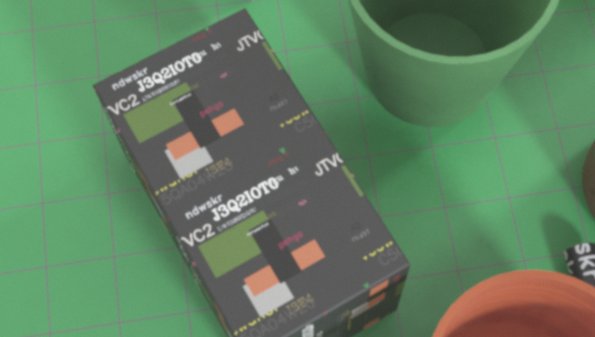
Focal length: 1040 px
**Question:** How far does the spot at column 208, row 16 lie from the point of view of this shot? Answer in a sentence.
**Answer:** The camera depth at the spot at column 208, row 16 is 49.6cm.

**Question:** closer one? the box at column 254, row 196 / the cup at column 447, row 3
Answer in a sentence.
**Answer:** Of the two, the box at column 254, row 196 and the cup at column 447, row 3, the one nearest the camera is the box.

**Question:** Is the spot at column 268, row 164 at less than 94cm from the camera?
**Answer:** yes

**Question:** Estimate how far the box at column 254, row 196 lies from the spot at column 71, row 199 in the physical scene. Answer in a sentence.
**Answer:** The straight-line distance between the spot at column 71, row 199 and the box at column 254, row 196 is 11.5cm.

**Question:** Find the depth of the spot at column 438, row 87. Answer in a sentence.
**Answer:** The z-distance from the camera to the spot at column 438, row 87 is 41.4cm.

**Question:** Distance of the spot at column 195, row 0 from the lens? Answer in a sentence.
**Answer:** From where the picture was taken, the spot at column 195, row 0 is about 49.9cm away.

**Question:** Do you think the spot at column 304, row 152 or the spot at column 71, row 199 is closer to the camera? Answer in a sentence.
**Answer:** In the depth comparison of the spot at column 304, row 152 and the spot at column 71, row 199, the closer one is the spot at column 304, row 152.

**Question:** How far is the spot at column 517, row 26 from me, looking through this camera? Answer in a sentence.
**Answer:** The range from the camera to the spot at column 517, row 26 is 44.1cm.

